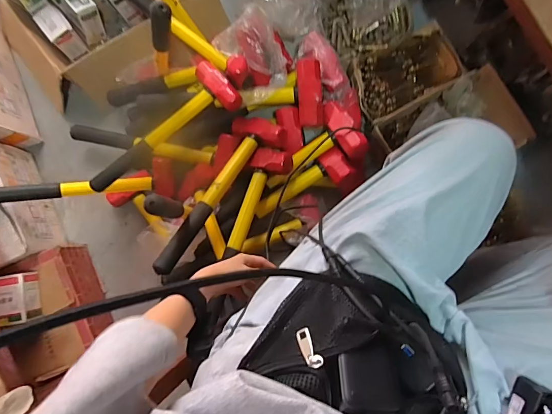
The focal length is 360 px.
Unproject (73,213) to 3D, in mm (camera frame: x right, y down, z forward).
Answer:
(-459, 14, 876)

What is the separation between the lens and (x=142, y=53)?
0.82 meters

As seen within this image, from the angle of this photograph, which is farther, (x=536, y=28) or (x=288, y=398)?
(x=536, y=28)

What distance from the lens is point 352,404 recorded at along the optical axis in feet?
0.96

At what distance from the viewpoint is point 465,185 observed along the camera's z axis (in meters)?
0.40

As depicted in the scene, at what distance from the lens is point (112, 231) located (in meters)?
0.87

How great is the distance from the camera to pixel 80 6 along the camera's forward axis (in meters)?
0.80

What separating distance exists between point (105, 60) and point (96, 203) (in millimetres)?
313

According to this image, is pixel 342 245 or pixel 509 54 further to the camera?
pixel 509 54

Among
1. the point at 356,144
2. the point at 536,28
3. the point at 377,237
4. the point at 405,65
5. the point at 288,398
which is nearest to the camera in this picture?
the point at 288,398

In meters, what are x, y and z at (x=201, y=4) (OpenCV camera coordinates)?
(-0.159, -0.440, 0.805)

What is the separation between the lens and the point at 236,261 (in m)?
0.59

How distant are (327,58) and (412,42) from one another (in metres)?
0.21

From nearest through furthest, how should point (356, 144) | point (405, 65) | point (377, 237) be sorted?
point (377, 237), point (356, 144), point (405, 65)

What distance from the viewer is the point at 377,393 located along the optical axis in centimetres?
30.5

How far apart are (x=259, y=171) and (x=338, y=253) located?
384 millimetres

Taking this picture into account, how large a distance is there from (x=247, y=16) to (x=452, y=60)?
47.4 cm

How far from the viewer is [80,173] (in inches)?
35.80

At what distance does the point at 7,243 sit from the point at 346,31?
2.682 feet

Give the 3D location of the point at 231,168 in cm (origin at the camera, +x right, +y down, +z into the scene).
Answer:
(-8.7, -7.8, 73.5)

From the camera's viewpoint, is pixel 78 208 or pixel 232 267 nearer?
pixel 232 267

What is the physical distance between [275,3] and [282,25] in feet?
0.15

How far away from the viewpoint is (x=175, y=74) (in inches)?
31.27
